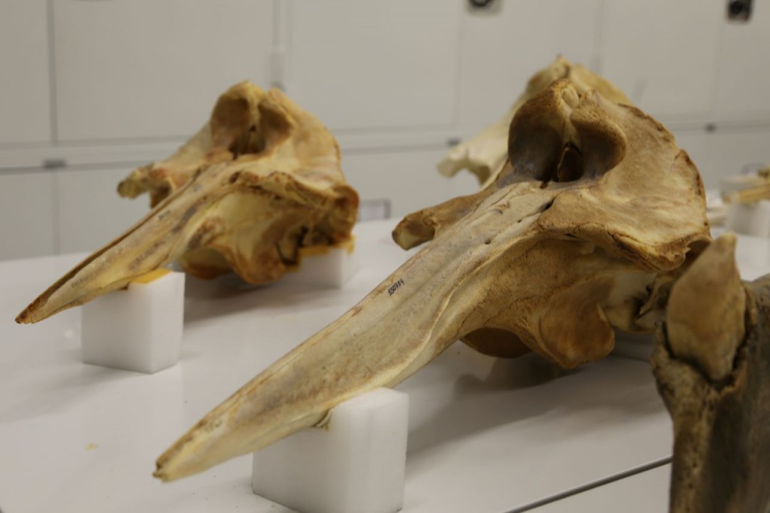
Camera-to-white foam support block at [136, 326] range? A rough figure will do.
Answer:
161 centimeters
Camera-to-smaller whale skull at [494, 271] range? A rough figure will do.
Answer:
147 centimeters
Camera-to-spot at [17, 395] range? A rough figure will do.
Answer:
154 centimeters
Camera-to-spot at [315, 360] range? A rough figure will do.
Answer:
135 centimeters
Camera-to-spot at [231, 353] range? A rough figure will do.
Answer:
168 centimeters
Camera-to-spot at [738, 352] range? A rough figure will do.
Answer:
122 centimeters
Estimate, in the real 3D scene, the distance from the white foam support block at [136, 326] to the smaller whale skull at [494, 271]. A rough figure will do.
Answer:
39 centimeters
